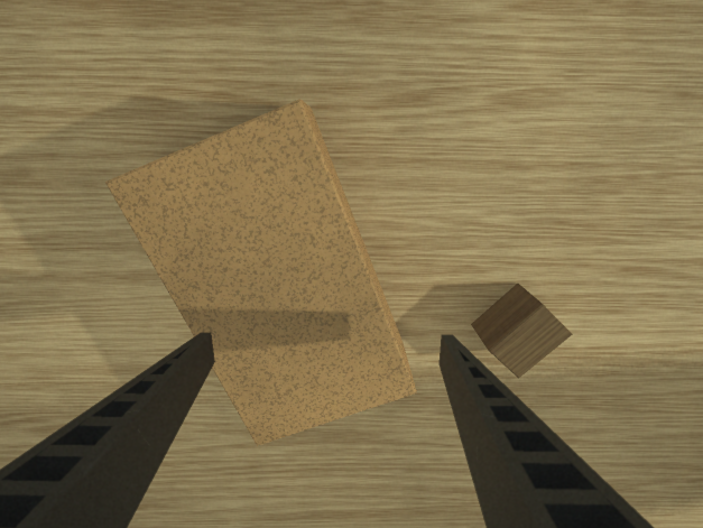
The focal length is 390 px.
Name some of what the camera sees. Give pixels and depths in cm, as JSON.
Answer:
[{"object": "box", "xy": [270, 272], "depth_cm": 13.3}, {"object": "block", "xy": [519, 330], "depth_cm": 15.9}]

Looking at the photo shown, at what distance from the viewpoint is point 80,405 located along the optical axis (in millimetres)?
196

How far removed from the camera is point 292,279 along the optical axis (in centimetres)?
13.4

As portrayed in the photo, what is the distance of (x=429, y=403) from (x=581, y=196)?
0.118 metres

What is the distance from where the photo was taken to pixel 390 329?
141 mm

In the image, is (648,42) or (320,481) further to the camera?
(320,481)

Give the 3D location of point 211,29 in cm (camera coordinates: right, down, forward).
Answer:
(-5.2, -8.7, 14.7)

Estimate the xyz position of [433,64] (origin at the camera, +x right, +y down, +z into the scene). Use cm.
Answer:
(3.1, -7.6, 15.1)

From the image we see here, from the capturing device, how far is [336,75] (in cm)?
15.2

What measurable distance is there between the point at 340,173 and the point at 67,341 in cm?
15.0

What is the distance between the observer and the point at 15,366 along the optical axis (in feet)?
0.619

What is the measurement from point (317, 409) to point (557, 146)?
5.61 inches

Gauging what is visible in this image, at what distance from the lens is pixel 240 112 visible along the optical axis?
15.5 centimetres

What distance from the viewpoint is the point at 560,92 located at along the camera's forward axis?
0.508 feet

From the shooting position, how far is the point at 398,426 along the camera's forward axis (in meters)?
0.202

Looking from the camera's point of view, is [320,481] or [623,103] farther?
[320,481]

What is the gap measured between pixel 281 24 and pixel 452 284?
0.412 feet
